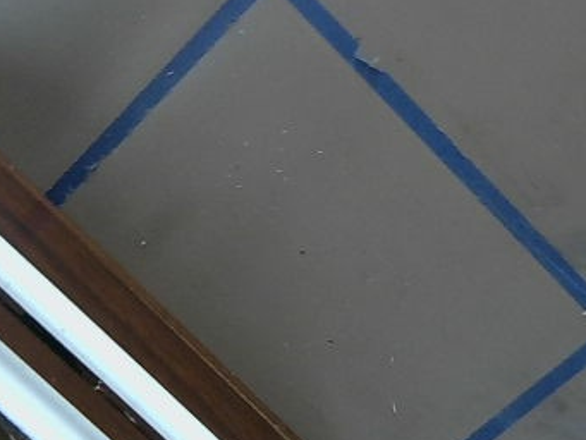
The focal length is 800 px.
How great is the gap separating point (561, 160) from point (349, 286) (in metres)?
0.118

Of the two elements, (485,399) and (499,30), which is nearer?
(499,30)

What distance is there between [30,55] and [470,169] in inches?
8.77

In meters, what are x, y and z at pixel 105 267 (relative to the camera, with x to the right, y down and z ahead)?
(-0.094, 0.024, 0.395)

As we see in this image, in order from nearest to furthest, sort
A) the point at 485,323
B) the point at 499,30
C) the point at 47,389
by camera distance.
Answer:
the point at 47,389 < the point at 499,30 < the point at 485,323

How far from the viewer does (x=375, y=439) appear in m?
0.422

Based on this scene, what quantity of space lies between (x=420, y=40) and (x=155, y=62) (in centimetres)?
12.7

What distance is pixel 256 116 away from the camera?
39.3cm

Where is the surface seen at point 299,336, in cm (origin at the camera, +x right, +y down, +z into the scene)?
(0.4, 6.0, 41.3)

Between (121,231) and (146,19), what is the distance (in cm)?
10.6

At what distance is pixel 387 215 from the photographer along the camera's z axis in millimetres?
399

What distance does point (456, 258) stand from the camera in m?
0.402

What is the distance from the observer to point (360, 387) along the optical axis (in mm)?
417

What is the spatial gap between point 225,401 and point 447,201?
146 millimetres

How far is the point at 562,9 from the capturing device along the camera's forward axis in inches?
14.88

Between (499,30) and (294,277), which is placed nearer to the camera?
(499,30)

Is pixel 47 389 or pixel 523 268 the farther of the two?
pixel 523 268

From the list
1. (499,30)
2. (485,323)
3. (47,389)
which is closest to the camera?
(47,389)

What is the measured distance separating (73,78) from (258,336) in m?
0.160

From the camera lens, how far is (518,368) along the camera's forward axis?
411 millimetres

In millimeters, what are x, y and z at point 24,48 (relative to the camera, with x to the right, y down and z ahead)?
(-132, -84, 392)

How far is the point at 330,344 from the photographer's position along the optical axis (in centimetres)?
41.3

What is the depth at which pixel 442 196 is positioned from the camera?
396mm
